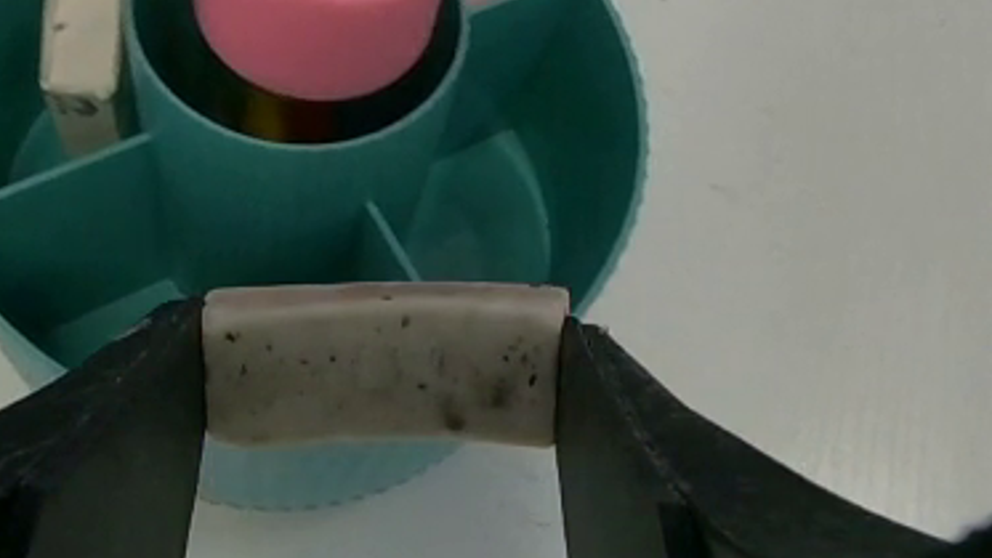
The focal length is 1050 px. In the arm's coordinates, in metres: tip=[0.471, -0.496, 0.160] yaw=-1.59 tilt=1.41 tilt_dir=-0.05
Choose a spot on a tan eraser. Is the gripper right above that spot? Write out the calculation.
Tan eraser: pixel (83, 65)
Going straight down, the gripper lands at: (380, 344)
Error right in the image ≈ -0.061 m
Error up in the image ≈ 0.078 m
Image right, in the arm's axes = (cos(yaw), sin(yaw)) = (cos(-1.59), sin(-1.59)) = (-0.019, -1.000)
Image up, in the arm's axes = (-sin(yaw), cos(yaw)) = (1.000, -0.019)
Move = error right * image right + error up * image up = -0.061 * (-0.019, -1.000) + 0.078 * (1.000, -0.019) = (0.079, 0.060) m
Target = tip + move = (0.471, -0.496) + (0.079, 0.060) = (0.550, -0.436) m
Distance to move = sqrt(0.079^2 + 0.060^2) = 0.099 m
Lined up (within 0.02 m)? 0.099 >= 0.02, so no
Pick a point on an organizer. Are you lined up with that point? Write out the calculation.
Organizer: pixel (503, 176)
Going straight down, the gripper lands at: (380, 344)
Error right in the image ≈ 0.041 m
Error up in the image ≈ 0.095 m
Image right, in the arm's axes = (cos(yaw), sin(yaw)) = (cos(-1.59), sin(-1.59)) = (-0.019, -1.000)
Image up, in the arm's axes = (-sin(yaw), cos(yaw)) = (1.000, -0.019)
Move = error right * image right + error up * image up = 0.041 * (-0.019, -1.000) + 0.095 * (1.000, -0.019) = (0.094, -0.043) m
Target = tip + move = (0.471, -0.496) + (0.094, -0.043) = (0.565, -0.539) m
Distance to move = sqrt(0.094^2 + (-0.043)^2) = 0.103 m
Lined up (within 0.02 m)? 0.103 >= 0.02, so no
